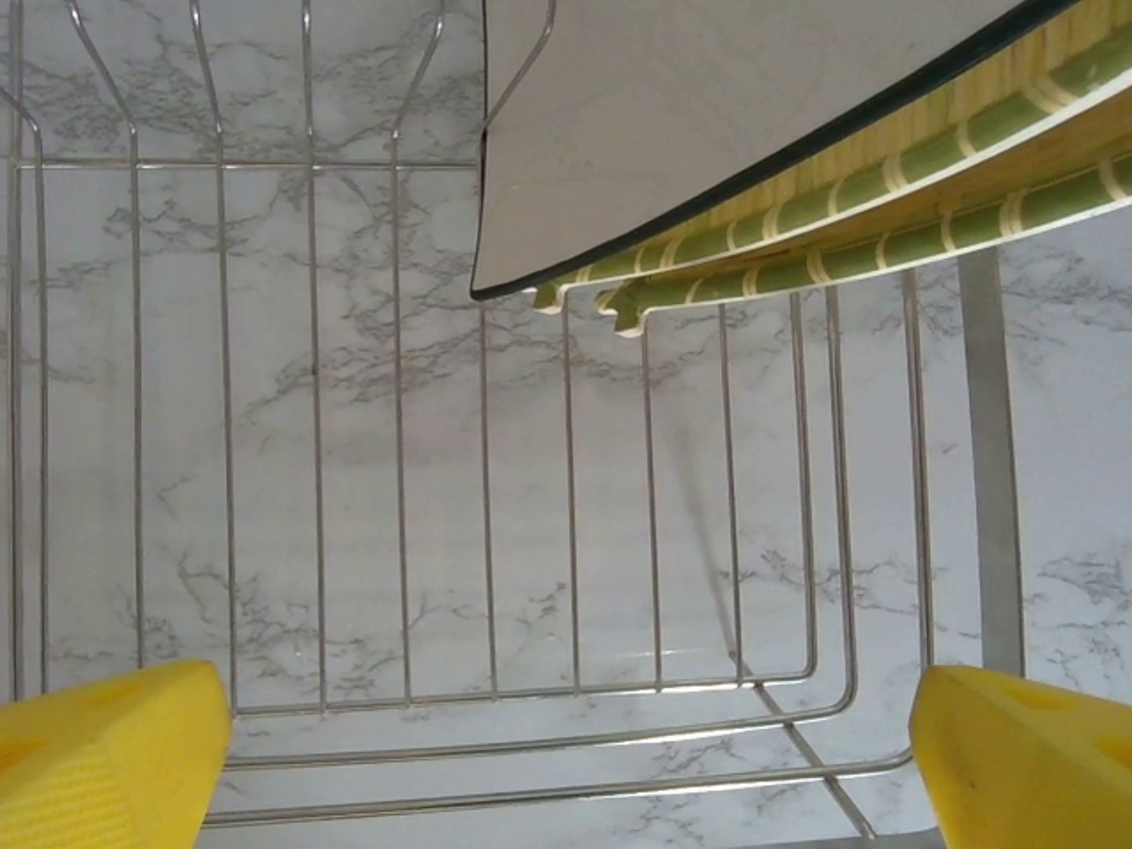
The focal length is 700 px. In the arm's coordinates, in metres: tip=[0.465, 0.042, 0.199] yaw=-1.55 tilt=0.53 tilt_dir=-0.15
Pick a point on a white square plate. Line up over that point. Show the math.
White square plate: pixel (706, 122)
Going straight down, the gripper lands at: (524, 564)
Error right in the picture ≈ 0.035 m
Error up in the picture ≈ 0.111 m
Picture right, in the arm's axes = (cos(yaw), sin(yaw)) = (cos(-1.55), sin(-1.55)) = (0.021, -1.000)
Picture up, in the arm's axes = (-sin(yaw), cos(yaw)) = (1.000, 0.021)
Move = error right * picture right + error up * picture up = 0.035 * (0.021, -1.000) + 0.111 * (1.000, 0.021) = (0.112, -0.033) m
Target = tip + move = (0.465, 0.042) + (0.112, -0.033) = (0.577, 0.009) m
Length of the move = sqrt(0.112^2 + (-0.033)^2) = 0.117 m
Lined up before moving (within 0.02 m)? 0.117 >= 0.02, so no
